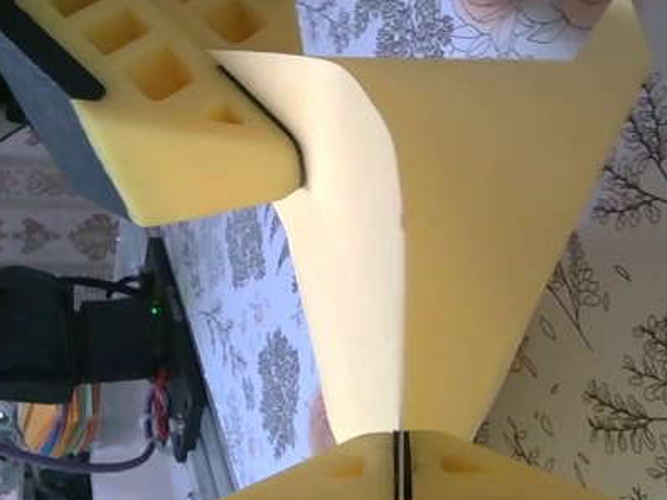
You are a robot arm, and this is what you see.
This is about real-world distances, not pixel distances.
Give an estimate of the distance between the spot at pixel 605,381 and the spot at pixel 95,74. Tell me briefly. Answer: About 4.8 inches, straight-line.
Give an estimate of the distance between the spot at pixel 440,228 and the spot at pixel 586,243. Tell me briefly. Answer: About 2.2 inches, straight-line.
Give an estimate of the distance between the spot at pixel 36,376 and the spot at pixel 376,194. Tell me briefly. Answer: About 16.6 inches, straight-line.
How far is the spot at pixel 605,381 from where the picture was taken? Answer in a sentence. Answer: I'd estimate 5.6 inches.
